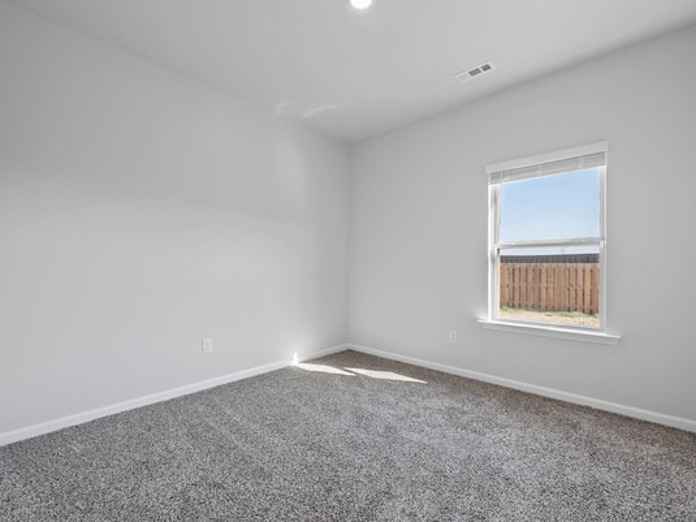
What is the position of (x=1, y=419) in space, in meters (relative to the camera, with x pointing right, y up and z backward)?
(-2.08, -0.95, -2.19)

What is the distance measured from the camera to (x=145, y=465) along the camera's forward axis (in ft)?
6.51

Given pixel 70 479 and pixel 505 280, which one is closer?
pixel 70 479

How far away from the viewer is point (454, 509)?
1631 millimetres

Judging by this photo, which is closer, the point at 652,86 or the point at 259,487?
the point at 259,487

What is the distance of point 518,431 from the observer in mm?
2363

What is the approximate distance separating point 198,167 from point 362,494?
2.74 meters

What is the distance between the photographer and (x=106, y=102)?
262cm

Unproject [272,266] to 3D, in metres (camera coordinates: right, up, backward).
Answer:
(-0.78, -0.05, -3.73)

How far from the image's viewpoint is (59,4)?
7.33ft

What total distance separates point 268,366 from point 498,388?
7.20 feet

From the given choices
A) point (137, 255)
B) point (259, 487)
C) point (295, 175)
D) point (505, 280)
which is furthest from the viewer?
point (295, 175)

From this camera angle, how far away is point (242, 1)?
7.20 feet

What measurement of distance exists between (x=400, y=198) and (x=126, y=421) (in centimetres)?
318

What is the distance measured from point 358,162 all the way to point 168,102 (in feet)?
7.27

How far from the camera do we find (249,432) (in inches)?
92.8

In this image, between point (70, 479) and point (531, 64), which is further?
point (531, 64)

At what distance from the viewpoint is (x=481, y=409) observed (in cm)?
271

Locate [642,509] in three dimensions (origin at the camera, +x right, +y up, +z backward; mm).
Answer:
(1344, -1135, -1624)

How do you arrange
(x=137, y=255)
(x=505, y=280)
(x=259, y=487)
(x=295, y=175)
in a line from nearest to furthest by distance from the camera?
(x=259, y=487)
(x=137, y=255)
(x=505, y=280)
(x=295, y=175)

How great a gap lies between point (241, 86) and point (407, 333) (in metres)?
2.97

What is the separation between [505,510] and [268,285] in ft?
8.92

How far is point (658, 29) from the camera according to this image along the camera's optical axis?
2367 mm
